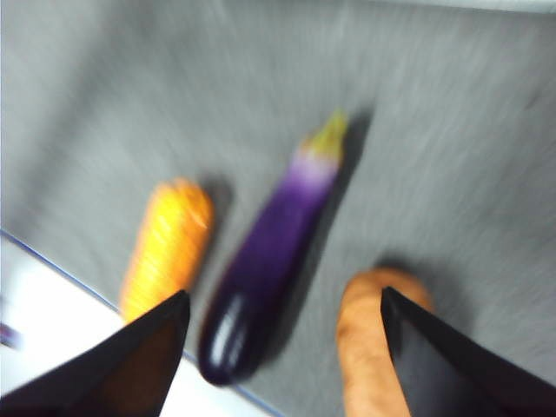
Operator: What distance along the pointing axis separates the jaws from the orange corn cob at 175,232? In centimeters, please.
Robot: 15.4 centimeters.
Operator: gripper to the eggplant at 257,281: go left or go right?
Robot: Left.
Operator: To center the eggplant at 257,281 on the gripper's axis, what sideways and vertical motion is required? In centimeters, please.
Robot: Left 1.8 centimeters, down 6.0 centimeters.
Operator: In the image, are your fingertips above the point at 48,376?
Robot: Yes.
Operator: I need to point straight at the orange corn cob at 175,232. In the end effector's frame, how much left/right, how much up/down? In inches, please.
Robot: Left 3.2 inches, down 1.9 inches.
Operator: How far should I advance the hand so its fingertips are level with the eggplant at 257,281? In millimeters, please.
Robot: 108 millimeters.
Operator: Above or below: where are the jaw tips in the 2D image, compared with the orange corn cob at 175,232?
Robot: Below.
